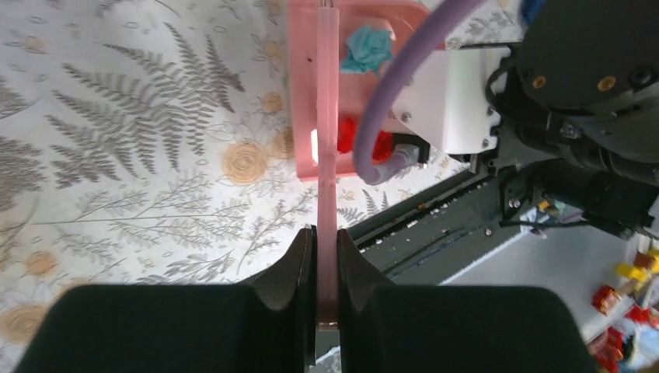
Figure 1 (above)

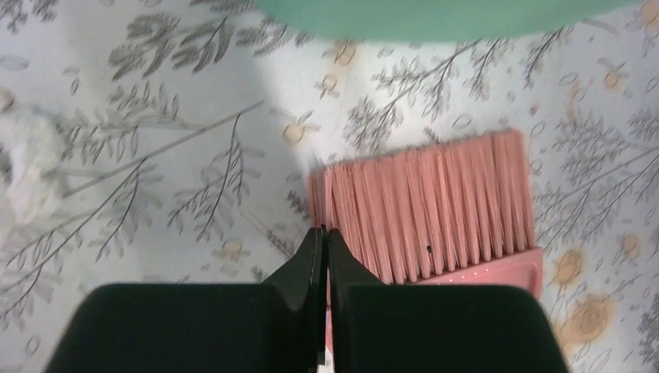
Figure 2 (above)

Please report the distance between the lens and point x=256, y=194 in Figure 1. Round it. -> 0.31 m.
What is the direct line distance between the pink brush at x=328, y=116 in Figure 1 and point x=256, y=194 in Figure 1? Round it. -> Close to 0.20 m.
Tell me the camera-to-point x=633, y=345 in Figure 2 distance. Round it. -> Depth: 0.21 m.
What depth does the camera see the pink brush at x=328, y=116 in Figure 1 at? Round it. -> About 0.13 m from the camera.
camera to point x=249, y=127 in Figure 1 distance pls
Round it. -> It's roughly 0.29 m from the lens.
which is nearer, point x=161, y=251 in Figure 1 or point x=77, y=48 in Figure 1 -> point x=77, y=48 in Figure 1
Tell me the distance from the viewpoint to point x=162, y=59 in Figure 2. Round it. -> I'd estimate 0.13 m.
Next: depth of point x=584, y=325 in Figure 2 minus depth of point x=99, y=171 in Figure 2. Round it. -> That's about 0.07 m.
